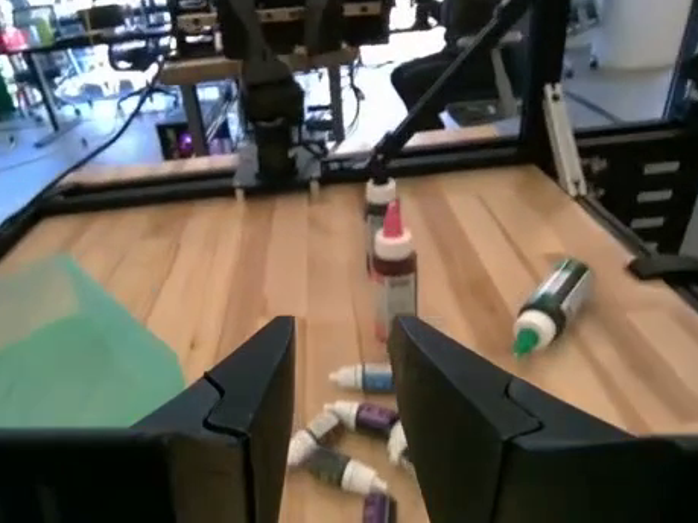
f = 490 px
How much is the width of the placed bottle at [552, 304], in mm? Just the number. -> 31
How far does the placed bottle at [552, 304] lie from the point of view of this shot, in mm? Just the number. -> 376
